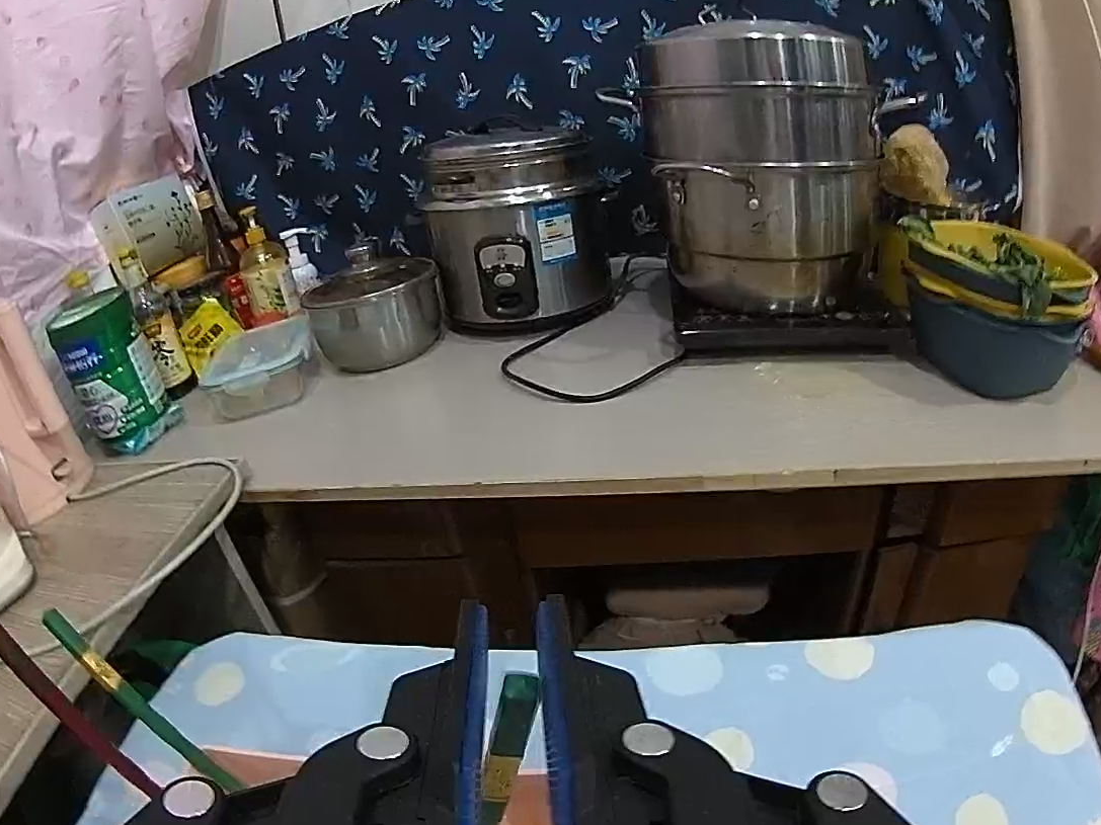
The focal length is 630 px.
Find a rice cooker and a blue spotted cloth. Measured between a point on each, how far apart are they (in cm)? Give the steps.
Rice cooker: at (515, 198), depth ≈ 71.6 cm
Blue spotted cloth: at (312, 130), depth ≈ 97.7 cm
Offset in the image plane ≈ 45.9 cm
Depth offset = 97.7 - 71.6 = 26.1 cm
Straight-line distance = sqrt(offset in the image plane^2 + depth offset^2) = sqrt(45.9^2 + 26.1^2) = 52.8 cm
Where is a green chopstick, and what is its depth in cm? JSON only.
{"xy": [53, 619], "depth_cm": 17.9}
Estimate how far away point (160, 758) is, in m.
0.379
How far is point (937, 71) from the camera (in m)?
0.648
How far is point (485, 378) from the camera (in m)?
0.735
